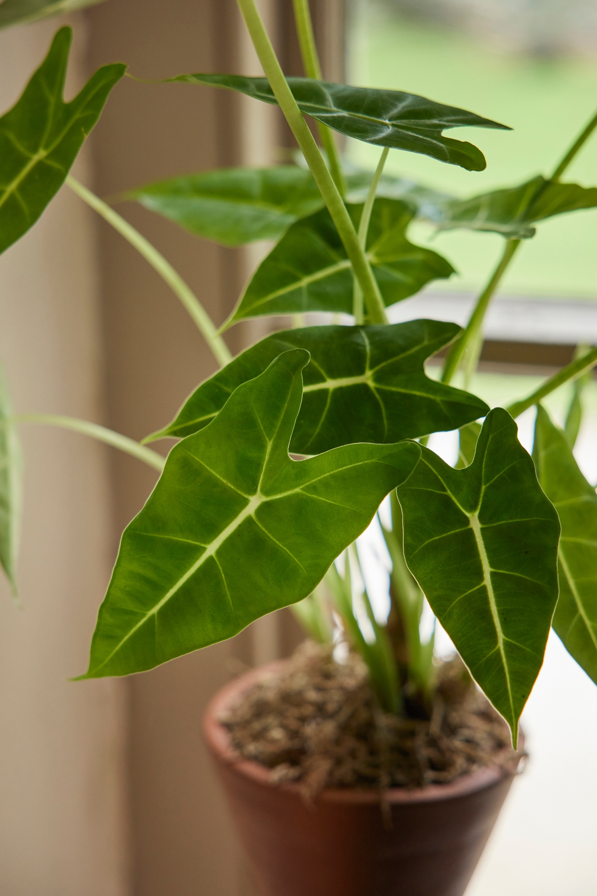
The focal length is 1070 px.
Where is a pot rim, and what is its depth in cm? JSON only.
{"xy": [329, 794], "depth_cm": 50.3}
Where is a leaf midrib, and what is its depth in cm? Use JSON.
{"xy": [490, 597], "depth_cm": 37.4}
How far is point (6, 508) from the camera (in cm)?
49.3
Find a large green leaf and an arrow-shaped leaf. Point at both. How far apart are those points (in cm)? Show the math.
Large green leaf: pixel (372, 114), depth ≈ 38.4 cm
Arrow-shaped leaf: pixel (237, 527), depth ≈ 37.4 cm
Difference across the image ≈ 15.6 cm
Depth difference = 38.4 − 37.4 = 1.0 cm
Straight-line distance = √(difference across the image² + depth difference²) = √(15.6² + 1.0²) = 15.6 cm
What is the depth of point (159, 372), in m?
0.73
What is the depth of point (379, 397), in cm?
40.4
